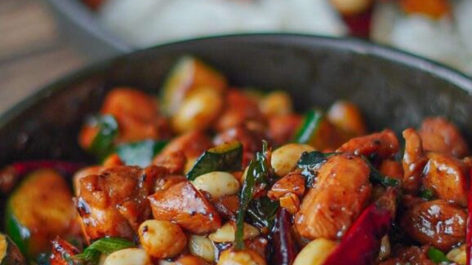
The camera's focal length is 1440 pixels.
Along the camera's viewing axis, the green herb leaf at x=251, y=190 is 37.2 centimetres out.
